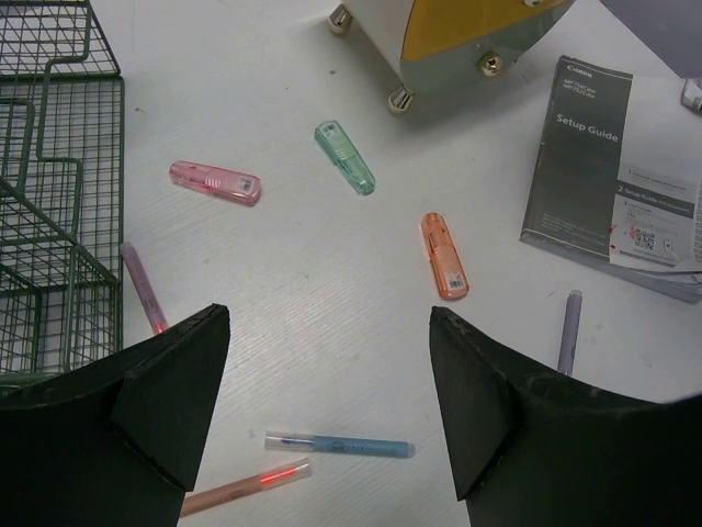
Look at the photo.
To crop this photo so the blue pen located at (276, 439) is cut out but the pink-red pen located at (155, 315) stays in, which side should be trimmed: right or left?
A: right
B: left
A
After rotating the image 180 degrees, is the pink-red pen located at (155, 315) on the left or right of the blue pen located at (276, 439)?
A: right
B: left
A
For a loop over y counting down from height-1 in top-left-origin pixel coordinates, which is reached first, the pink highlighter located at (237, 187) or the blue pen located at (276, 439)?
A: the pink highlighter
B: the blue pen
B
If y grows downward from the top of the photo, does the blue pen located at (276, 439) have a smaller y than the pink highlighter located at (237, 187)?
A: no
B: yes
A
